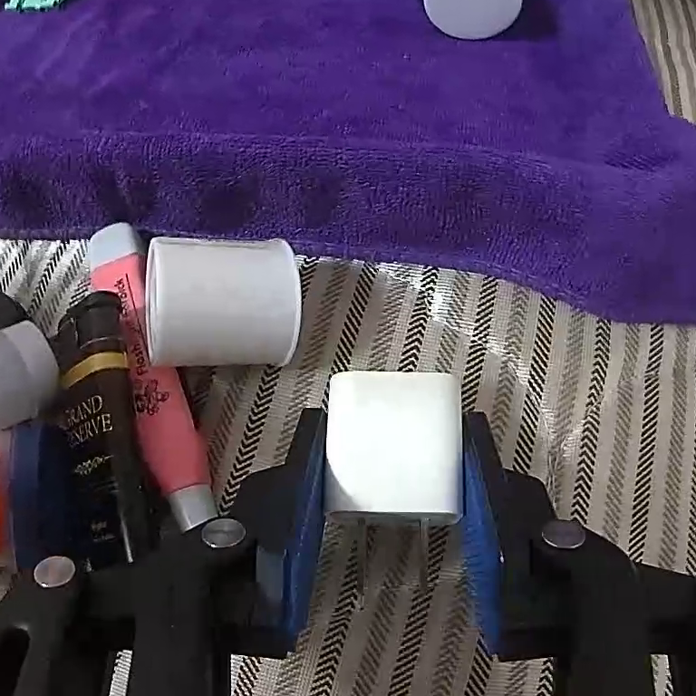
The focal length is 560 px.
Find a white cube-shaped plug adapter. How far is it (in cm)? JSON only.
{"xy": [394, 428], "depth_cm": 10.3}
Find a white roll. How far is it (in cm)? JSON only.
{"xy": [218, 301], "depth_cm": 11.1}
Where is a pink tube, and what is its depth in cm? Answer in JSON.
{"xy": [173, 448], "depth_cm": 11.2}
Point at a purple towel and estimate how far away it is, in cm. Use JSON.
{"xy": [248, 72], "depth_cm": 18.3}
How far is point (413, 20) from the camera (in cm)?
19.9
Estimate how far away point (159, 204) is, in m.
0.134
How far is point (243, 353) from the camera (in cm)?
11.6
